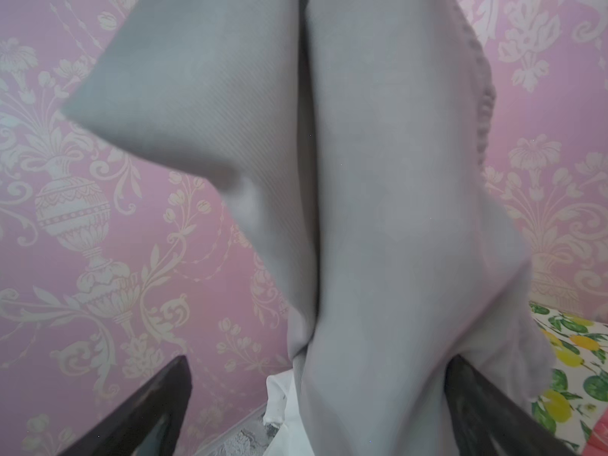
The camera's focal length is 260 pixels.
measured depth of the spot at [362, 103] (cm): 7
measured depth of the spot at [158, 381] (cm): 8
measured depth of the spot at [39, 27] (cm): 35
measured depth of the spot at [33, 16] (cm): 34
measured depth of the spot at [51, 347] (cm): 38
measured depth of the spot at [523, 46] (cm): 28
